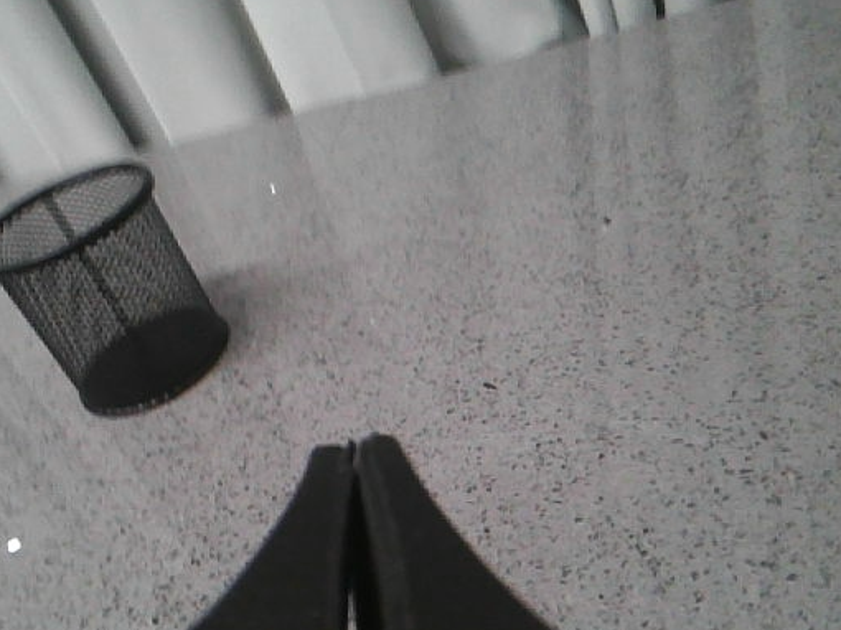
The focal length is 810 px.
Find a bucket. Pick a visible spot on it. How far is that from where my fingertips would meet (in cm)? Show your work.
Where the fingertips would meet: pixel (363, 500), depth ≈ 11.7 cm
Bucket: pixel (101, 287), depth ≈ 35.6 cm
Forward = object depth − fingertip depth = 35.6 − 11.7 = 23.9 cm
Right of the fingertips ≈ -11.4 cm
Down from the fingertips ≈ -2.9 cm
Distance = √(forward² + right² + down²) = √(23.9² + (-11.4)² + (-2.9)²) = 26.6 cm
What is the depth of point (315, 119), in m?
0.632
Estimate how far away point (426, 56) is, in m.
0.649
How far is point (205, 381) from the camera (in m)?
0.394
